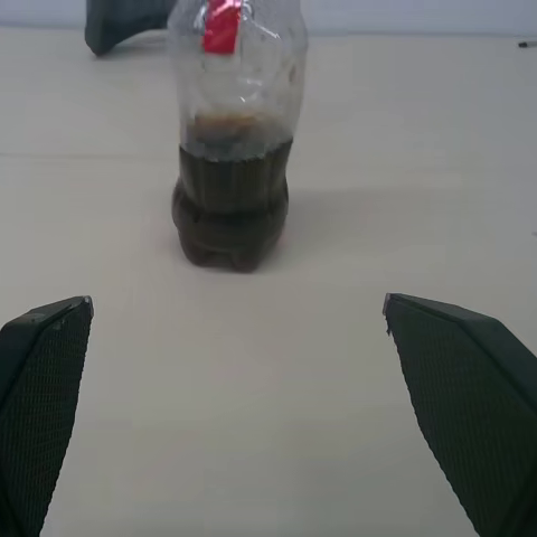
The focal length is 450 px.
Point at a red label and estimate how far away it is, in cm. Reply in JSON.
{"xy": [216, 27], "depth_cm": 16.7}
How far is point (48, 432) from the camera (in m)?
0.07
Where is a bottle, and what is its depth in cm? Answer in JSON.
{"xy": [238, 50], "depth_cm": 17.5}
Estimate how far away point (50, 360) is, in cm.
7.6
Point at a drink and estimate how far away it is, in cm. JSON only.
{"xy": [231, 198], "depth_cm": 21.0}
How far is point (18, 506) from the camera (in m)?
0.06
